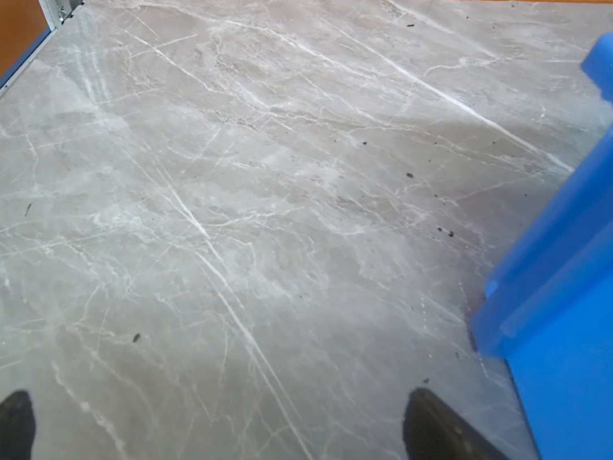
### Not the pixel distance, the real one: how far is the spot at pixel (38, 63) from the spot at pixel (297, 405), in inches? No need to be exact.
13 inches

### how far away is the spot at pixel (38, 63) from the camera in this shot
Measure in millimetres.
293 millimetres

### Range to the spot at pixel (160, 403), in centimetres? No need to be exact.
16 centimetres

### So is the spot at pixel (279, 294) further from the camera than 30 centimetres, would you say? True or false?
false

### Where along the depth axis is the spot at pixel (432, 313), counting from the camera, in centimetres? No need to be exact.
20 centimetres

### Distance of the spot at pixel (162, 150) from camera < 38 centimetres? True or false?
true

